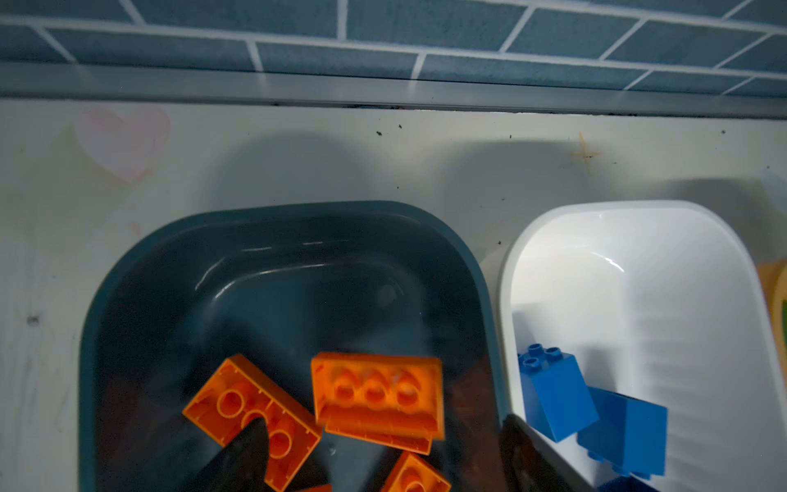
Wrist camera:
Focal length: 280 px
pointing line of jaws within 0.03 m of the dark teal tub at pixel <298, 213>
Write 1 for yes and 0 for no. 0
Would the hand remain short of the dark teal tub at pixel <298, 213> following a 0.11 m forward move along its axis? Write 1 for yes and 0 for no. 0
